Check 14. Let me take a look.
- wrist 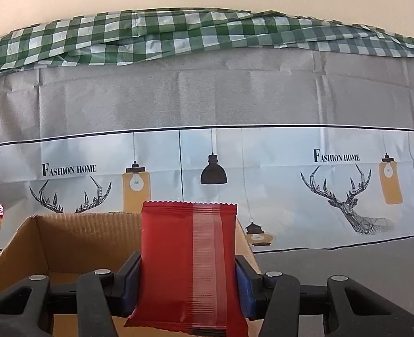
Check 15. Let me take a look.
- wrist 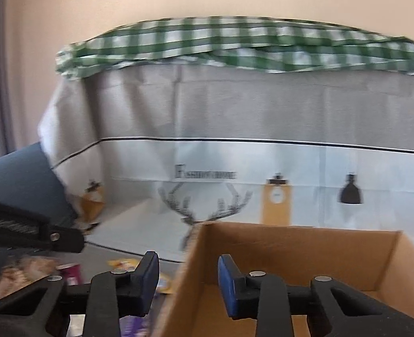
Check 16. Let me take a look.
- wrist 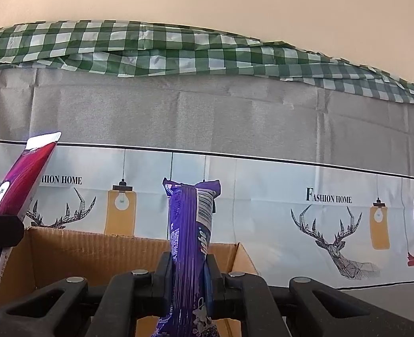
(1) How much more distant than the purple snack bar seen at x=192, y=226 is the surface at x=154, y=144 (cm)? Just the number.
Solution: 45.5
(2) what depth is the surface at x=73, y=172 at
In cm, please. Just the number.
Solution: 56.9
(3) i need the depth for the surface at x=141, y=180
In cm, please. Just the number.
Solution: 58.7
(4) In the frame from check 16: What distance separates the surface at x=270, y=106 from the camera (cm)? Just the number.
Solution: 62.8
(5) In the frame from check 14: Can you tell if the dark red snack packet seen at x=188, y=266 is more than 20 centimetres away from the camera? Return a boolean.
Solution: False
